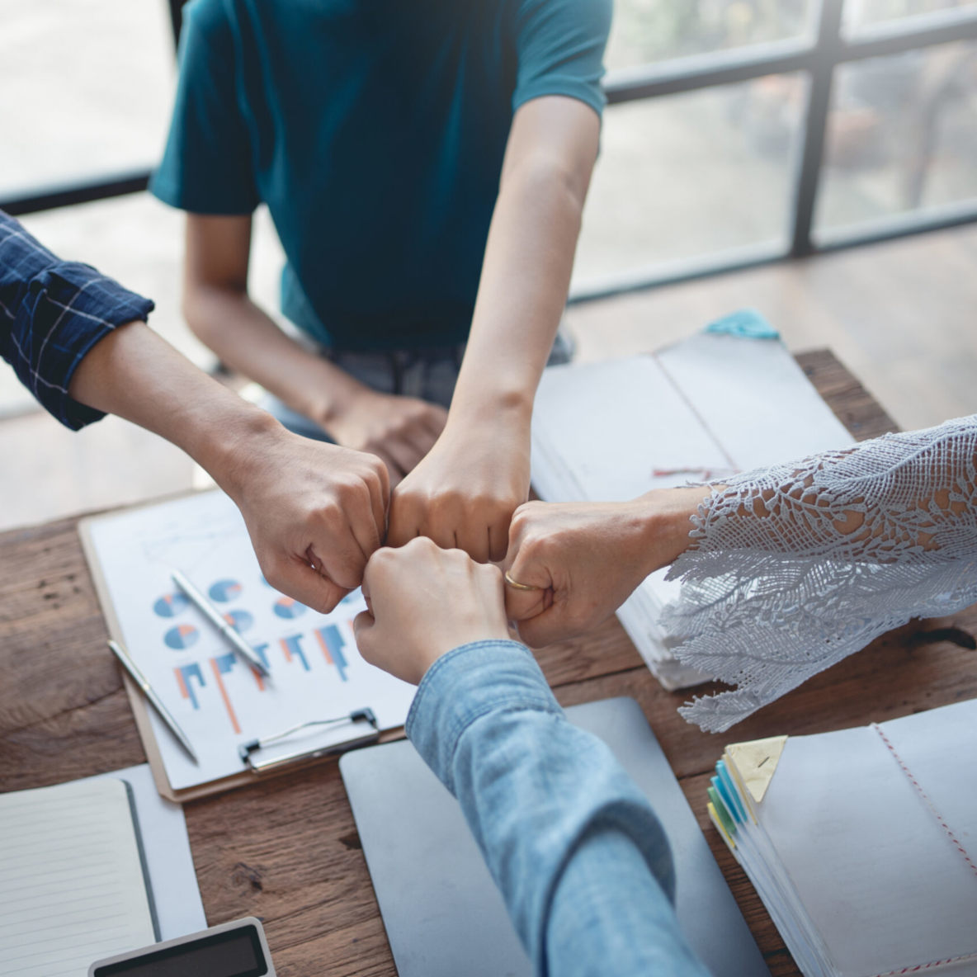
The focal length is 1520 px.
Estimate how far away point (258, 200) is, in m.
1.663
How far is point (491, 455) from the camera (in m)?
1.266
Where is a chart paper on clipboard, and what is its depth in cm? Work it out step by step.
Location: (208, 658)
Opposite edges: (96, 516), (340, 743)
Apparent span = sqrt((340 - 96)**2 + (743 - 516)**2) = 333 px
Actual span ~ 28.7 cm
Distance from the camera = focal length * actual span / apparent span = 1520 * 28.7 / 333 = 131.0 cm
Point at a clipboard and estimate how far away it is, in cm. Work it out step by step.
Location: (143, 702)
Opposite edges: (78, 524), (269, 779)
Apparent span = sqrt((269 - 78)**2 + (779 - 524)**2) = 319 px
Actual span ~ 25.7 cm
Distance from the camera = focal length * actual span / apparent span = 1520 * 25.7 / 319 = 122.5 cm
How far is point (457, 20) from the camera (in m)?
1.550
